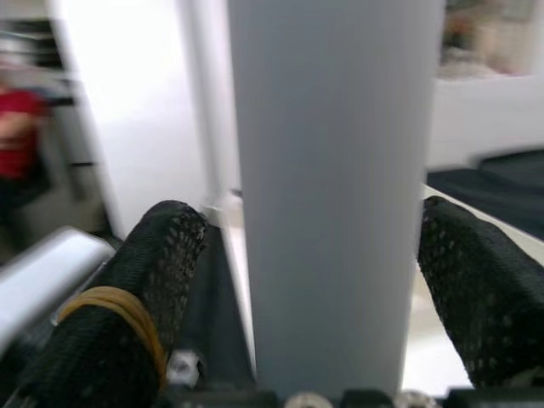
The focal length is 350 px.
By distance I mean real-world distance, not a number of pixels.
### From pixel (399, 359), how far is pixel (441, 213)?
about 3.7 cm

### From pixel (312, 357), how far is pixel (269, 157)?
about 4.2 cm

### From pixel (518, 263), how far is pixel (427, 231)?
about 2.5 cm

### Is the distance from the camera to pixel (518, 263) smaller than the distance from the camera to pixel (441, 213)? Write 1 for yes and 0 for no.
1

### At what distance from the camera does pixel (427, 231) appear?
about 8.8 cm

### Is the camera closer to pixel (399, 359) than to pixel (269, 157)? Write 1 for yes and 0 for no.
0

